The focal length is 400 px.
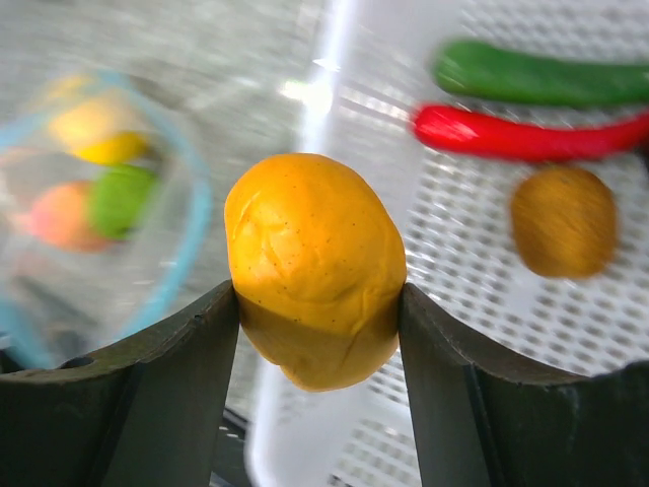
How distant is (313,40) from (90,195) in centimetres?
25.5

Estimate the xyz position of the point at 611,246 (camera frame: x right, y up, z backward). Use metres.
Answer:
(0.152, -0.003, -0.214)

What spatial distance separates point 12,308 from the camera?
1.717ft

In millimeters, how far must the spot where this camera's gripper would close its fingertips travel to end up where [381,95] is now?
138

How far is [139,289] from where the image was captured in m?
0.44

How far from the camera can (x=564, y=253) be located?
21.7cm

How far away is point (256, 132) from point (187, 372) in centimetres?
28.4

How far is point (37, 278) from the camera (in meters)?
0.52

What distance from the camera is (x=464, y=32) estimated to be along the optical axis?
0.788ft

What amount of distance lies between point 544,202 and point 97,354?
0.22m

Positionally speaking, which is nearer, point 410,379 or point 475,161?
point 410,379

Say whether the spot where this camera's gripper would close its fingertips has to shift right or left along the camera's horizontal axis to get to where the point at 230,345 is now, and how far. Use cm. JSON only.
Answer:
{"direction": "left", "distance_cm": 2.9}

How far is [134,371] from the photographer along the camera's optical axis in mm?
71

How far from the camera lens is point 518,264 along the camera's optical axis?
270 millimetres

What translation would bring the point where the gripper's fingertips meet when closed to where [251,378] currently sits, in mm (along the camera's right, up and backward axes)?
(-73, -116, -238)

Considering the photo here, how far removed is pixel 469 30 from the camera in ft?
0.79

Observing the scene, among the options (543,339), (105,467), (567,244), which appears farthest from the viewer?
(543,339)

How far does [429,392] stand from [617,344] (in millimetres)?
222

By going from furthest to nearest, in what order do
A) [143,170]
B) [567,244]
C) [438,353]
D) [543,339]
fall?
[143,170] > [543,339] > [567,244] > [438,353]

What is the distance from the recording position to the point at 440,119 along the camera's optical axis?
247 mm

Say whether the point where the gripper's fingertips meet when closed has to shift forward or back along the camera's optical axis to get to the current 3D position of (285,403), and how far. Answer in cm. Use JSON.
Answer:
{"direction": "forward", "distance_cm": 10.6}

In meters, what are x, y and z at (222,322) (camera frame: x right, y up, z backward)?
(-0.034, -0.025, -0.124)

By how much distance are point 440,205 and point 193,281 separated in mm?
256

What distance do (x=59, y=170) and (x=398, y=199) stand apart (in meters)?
0.42

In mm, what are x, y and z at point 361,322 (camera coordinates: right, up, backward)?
(9, -25, -125)

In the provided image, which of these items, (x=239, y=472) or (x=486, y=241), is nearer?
(x=486, y=241)
